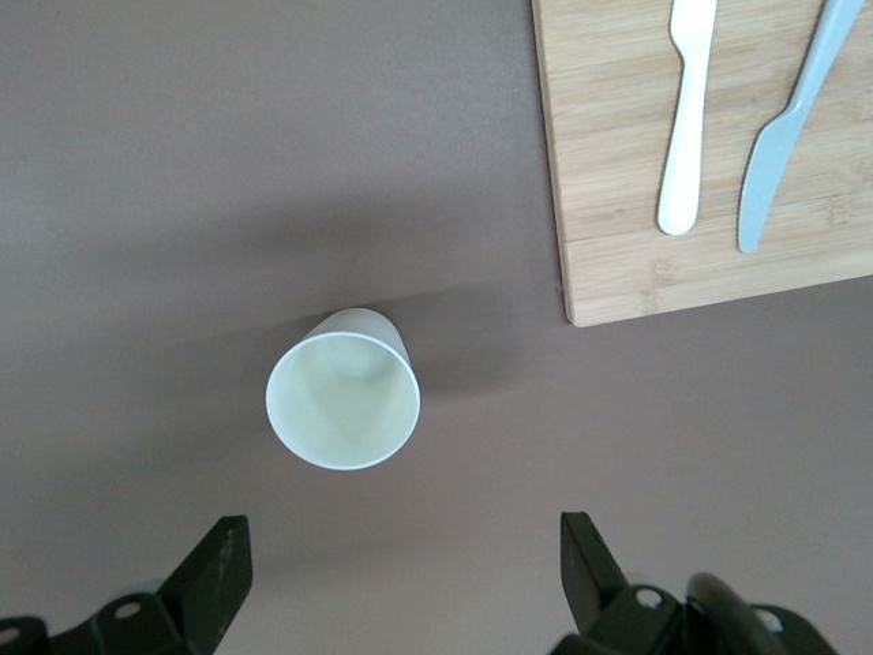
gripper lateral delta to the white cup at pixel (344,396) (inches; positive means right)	-2
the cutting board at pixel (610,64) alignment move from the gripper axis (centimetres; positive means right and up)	+10, +19
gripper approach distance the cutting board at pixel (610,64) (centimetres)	14
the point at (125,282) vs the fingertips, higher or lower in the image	higher
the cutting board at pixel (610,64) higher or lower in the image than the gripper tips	higher
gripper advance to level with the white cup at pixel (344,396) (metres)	0.16
